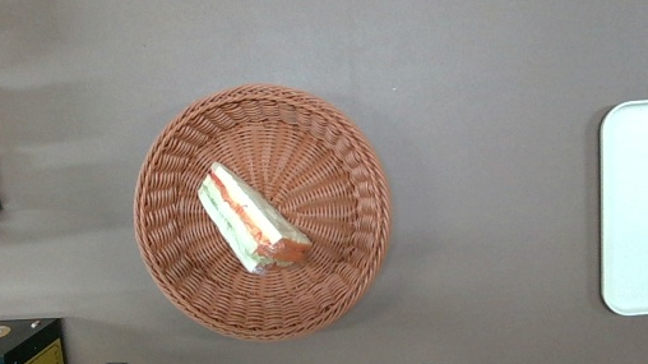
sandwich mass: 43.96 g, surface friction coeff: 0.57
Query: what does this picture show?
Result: A top-down view of a wrapped sandwich in a round wicker basket on a grey surface.
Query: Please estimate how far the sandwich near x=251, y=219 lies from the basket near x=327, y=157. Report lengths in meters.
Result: About 0.13 m
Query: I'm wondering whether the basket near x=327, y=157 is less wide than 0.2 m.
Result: Nope
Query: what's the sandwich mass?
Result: 43.96 g
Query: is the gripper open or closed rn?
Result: Can't tell, gripper isn't clearly visible
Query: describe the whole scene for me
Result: A round brown woven basket sits on a plain grey surface with a wrapped sandwich wedge inside it. Part of a white rounded-corner object shows at the right edge. A dark object with some yellow on it is cut off at the bottom-left corner.
